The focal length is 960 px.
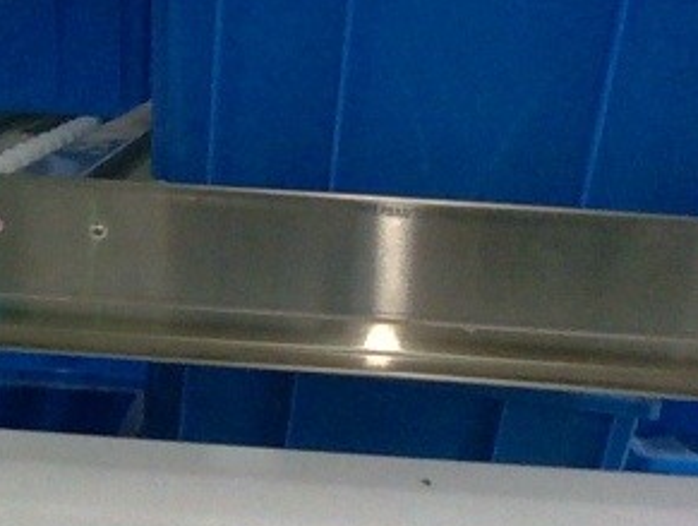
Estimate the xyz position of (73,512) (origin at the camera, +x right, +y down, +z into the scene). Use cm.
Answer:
(-15.7, 14.2, 52.3)

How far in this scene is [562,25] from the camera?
1.672 ft

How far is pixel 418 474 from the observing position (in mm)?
594

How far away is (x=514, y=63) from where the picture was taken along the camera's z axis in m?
0.515

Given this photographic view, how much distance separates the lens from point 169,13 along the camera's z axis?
50.8cm

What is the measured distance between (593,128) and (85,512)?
1.137 feet

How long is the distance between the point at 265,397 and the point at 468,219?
0.435 meters

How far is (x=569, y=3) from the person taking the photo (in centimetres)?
50.7

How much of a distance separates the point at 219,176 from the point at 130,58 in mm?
465

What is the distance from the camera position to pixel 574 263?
49.4 cm

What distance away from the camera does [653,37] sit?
51.6 centimetres

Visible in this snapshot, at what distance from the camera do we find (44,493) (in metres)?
0.536

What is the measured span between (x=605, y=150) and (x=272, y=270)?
195mm

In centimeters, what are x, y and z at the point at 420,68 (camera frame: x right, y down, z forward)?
(3.5, -9.8, 51.4)

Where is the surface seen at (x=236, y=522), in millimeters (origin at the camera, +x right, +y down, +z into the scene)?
(-64, 148, 532)

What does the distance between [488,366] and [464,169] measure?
0.114 m

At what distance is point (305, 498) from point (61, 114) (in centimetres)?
55.7

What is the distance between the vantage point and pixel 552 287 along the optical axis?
49.5 centimetres
